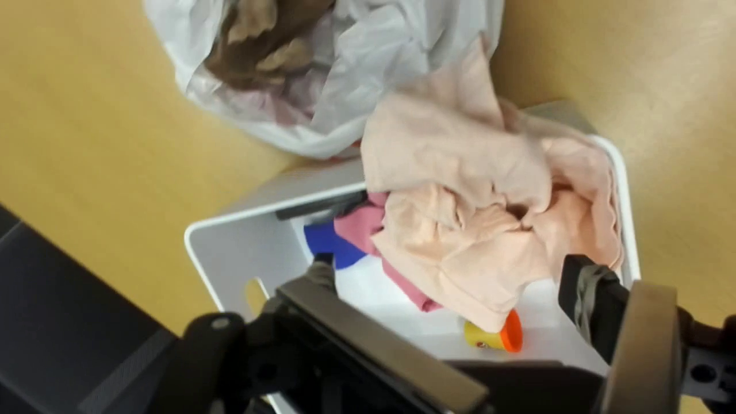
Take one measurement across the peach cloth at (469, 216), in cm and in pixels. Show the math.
Physical size ≈ 16.5 cm
Opposite edges: (411, 281), (555, 123)
Size in pixels = √((555 − 411)² + (281 − 123)²) = 214 px
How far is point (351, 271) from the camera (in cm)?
57.9
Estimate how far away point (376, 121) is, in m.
0.300
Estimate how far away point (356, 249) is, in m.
0.521
